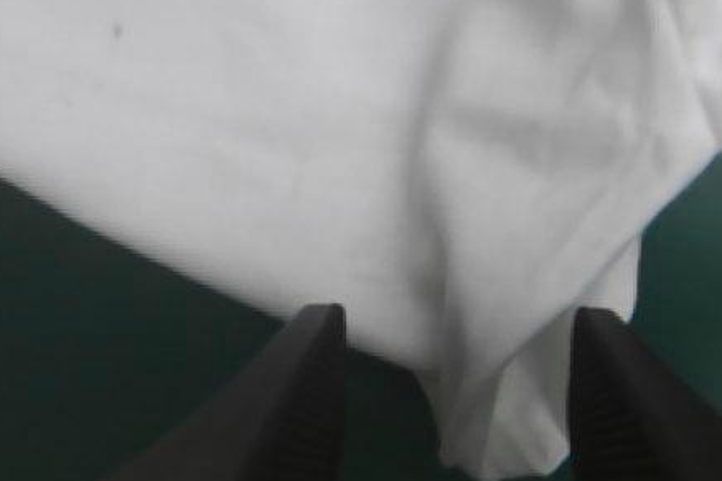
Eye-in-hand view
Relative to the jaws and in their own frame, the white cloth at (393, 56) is 0.011 m to the left, 0.037 m up and 0.040 m forward.
